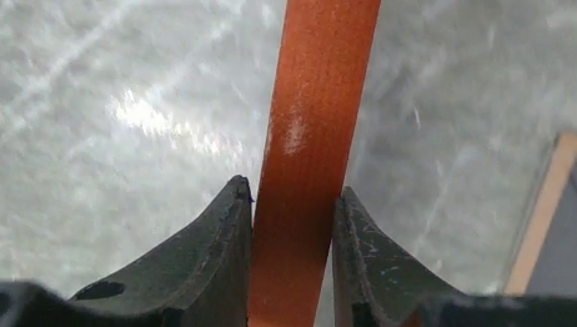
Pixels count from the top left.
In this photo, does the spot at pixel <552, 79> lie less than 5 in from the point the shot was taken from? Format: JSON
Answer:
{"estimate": false}
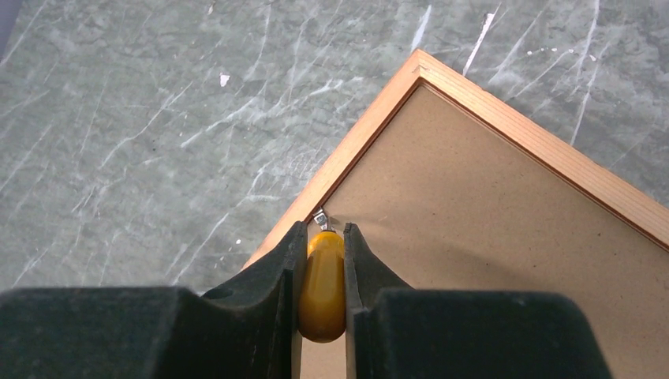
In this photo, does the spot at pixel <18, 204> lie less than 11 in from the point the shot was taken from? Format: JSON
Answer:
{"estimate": false}
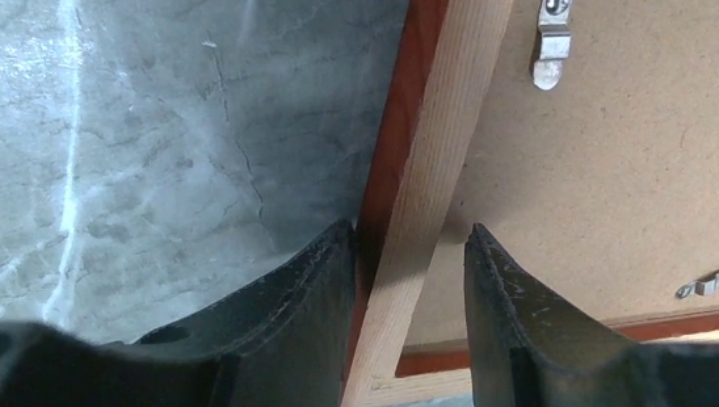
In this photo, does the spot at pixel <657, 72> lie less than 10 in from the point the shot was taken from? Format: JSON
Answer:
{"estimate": true}
